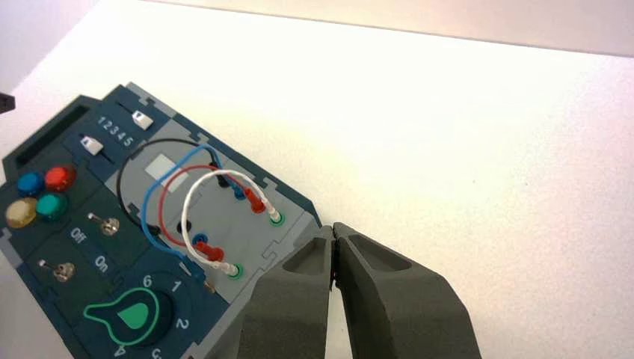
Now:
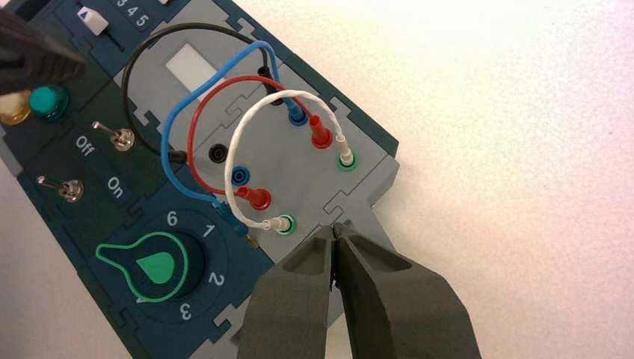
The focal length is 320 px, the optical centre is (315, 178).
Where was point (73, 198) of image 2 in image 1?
[65, 278]
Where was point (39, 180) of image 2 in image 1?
[41, 263]
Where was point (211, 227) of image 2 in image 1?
[178, 283]
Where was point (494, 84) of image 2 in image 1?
[390, 158]
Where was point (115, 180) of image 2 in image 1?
[102, 258]
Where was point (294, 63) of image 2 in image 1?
[236, 158]
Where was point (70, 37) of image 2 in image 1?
[73, 158]
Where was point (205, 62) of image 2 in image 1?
[174, 164]
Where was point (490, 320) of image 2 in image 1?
hidden
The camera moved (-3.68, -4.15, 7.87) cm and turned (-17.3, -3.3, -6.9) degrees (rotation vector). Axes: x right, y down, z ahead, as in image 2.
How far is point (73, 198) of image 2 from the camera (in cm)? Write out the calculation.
Same point in image 1: (65, 278)
Lens distortion: small
Corrected for the turn = (65, 278) rotated by (17.3, 3.3, 6.9) degrees = (97, 149)
Parallax in y = 149 - 198 = -49 px
Pixels from centre = 149 - 178 = -29 px
Depth = (focal length × move down - pixels from centre × move ahead) / parallax = (320 × (-4.15) - (-29) × 7.87) / (-49) = (-1328 - (-228.23)) / (-49) = -1099.77 / (-49) = 22.4 cm
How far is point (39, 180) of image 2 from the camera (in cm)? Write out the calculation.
Same point in image 1: (41, 263)
Lens distortion: small
Corrected for the turn = (41, 263) rotated by (17.3, 3.3, 6.9) degrees = (74, 133)
Parallax in y = 133 - 180 = -47 px
Pixels from centre = 133 - 178 = -45 px
Depth = (focal length × move down - pixels from centre × move ahead) / parallax = (320 × (-4.15) - (-45) × 7.87) / (-47) = (-1328 - (-354.15)) / (-47) = -973.85 / (-47) = 20.7 cm
